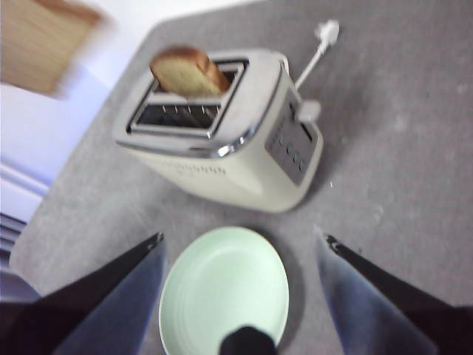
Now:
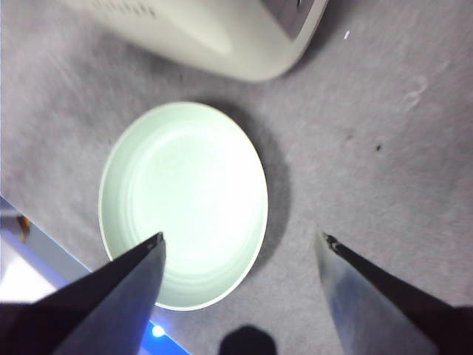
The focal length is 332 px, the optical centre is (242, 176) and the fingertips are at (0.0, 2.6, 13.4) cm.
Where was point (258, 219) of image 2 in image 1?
[282, 306]
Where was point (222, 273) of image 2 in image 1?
out of view
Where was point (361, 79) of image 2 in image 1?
[343, 209]
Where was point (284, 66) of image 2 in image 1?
[294, 202]
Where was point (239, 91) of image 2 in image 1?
[265, 220]
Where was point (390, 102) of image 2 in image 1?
[363, 222]
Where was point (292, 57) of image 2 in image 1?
[298, 196]
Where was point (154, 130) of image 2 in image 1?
[205, 249]
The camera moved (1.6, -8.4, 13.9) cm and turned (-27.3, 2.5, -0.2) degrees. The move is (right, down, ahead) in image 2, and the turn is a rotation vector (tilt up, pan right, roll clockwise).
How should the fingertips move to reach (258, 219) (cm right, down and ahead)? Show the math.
Same point in image 1: (282, 306)
Lens distortion: small
Without the rotation = (282, 306) rotated by (27.3, -2.5, 0.2) degrees = (265, 141)
Disparity in y = 141 - 219 = -78 px
Pixels from centre = 141 - 176 = -35 px
Depth = (focal length * move down - pixels from centre * move ahead) / disparity = (332 * (-8.4) - (-35) * 13.9) / (-78) = (-2788.8 - (-486.5)) / (-78) = -2302.3 / (-78) = 29.5 cm
Right of the camera = (x - centre x) * depth / focal length = (258 - 242) * 29.5 / 332 = 1.4 cm
Down from the camera = (y - centre y) * depth / focal length = (219 - 176) * 29.5 / 332 = 3.8 cm
Offset = (right, down, depth) - fingertips = (1.4, 3.8, 29.5) - (0.0, 2.6, 13.4) = (1.4, 1.2, 16.1) cm
Would closing now pinch that exact spot? no
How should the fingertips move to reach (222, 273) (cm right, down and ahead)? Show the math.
Same point in image 1: out of view, so can't triangulate
Depth ~ 31.6 cm
Right of the camera = (x - centre x) * depth / focal length = (222 - 242) * 31.6 / 332 = -1.9 cm
Down from the camera = (y - centre y) * depth / focal length = (273 - 176) * 31.6 / 332 = 9.2 cm
Offset = (right, down, depth) - fingertips = (-1.9, 9.2, 31.6) - (0.0, 2.6, 13.4) = (-1.9, 6.6, 18.2) cm
Would closing now pinch that exact spot? no
